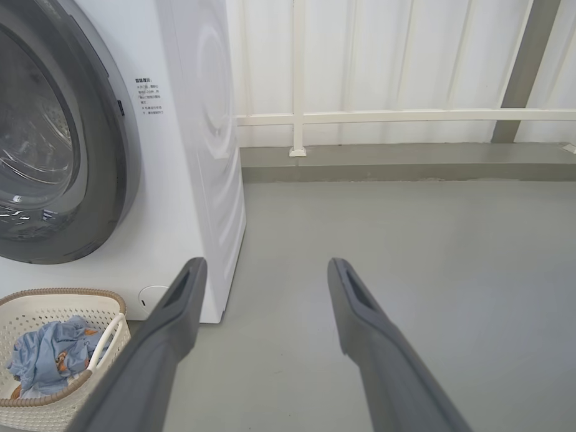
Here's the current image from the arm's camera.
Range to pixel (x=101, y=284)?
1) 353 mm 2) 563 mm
2
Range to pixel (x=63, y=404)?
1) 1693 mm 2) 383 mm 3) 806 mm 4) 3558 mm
2
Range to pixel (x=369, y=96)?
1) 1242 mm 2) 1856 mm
1
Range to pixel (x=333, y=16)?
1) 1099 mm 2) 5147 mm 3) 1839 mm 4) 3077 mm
1
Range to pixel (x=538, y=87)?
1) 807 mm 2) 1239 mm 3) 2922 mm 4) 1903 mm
2
